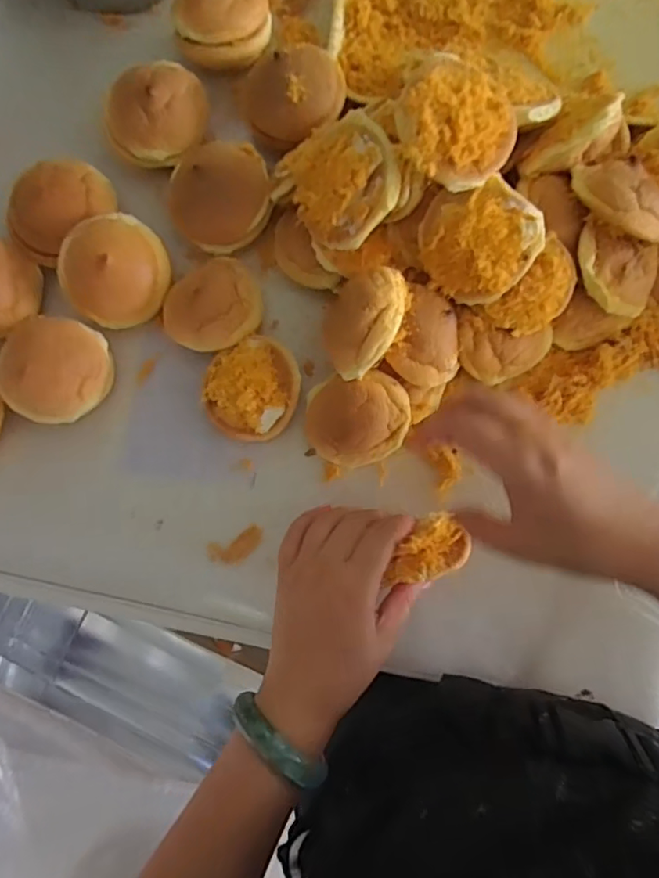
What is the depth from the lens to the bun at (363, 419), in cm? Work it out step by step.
Edges: (305, 418), (410, 418)
True size across the view ~ 8.1 cm
Apparent size = 410 - 305 = 105 px
Focal length ~ 560 px
Depth = focal length * true size / apparent size = 560 * 8.1 / 105 = 43.2 cm
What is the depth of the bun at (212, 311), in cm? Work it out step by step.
Edges: (163, 305), (263, 304)
True size across the view ~ 8.0 cm
Apparent size = sqrt((263 - 163)**2 + (305 - 304)**2) = 100 px
Depth = focal length * true size / apparent size = 560 * 8.0 / 100 = 44.8 cm
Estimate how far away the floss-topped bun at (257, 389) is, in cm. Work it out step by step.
Edges: (253, 335), (252, 442)
True size across the view ~ 8.5 cm
Apparent size = sqrt((253 - 252)**2 + (442 - 335)**2) = 107 px
Depth = focal length * true size / apparent size = 560 * 8.5 / 107 = 44.5 cm
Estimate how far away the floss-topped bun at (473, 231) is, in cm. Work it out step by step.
Edges: (516, 191), (433, 286)
True size across the view ~ 8.9 cm
Apparent size = sqrt((516 - 433)**2 + (286 - 191)**2) = 126 px
Depth = focal length * true size / apparent size = 560 * 8.9 / 126 = 39.6 cm
